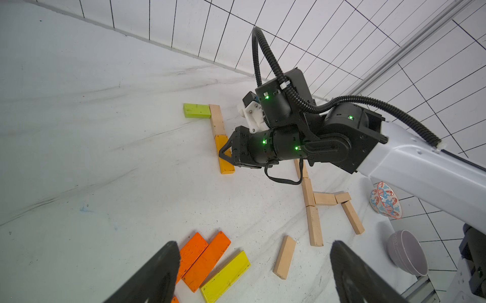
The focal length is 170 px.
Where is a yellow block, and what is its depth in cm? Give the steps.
Pixel: (230, 274)
Endpoints: (220, 271), (232, 284)
Size in pixels = sqrt((232 - 220)^2 + (284 - 271)^2) = 18 px
True size: about 3.0 cm
Distance = focal length * true size / size in pixels = 170 * 3.0 / 18 = 28.3 cm
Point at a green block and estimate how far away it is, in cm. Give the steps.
Pixel: (195, 110)
Endpoints: (183, 110), (210, 111)
Size in pixels = sqrt((210 - 183)^2 + (111 - 110)^2) = 27 px
True size: about 6.2 cm
Distance = focal length * true size / size in pixels = 170 * 6.2 / 27 = 39.0 cm
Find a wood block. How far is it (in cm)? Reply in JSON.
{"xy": [284, 260], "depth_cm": 35.3}
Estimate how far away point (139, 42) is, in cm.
43.1
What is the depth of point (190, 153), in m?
0.370
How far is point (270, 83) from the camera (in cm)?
23.0
